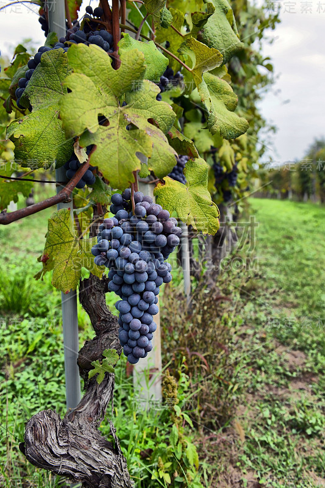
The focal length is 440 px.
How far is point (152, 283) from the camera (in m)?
0.537
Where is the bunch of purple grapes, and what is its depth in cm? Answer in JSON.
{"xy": [136, 265], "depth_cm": 51.3}
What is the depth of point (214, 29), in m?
0.641
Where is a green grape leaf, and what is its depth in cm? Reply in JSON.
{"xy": [106, 103], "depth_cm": 46.4}
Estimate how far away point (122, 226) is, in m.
0.525
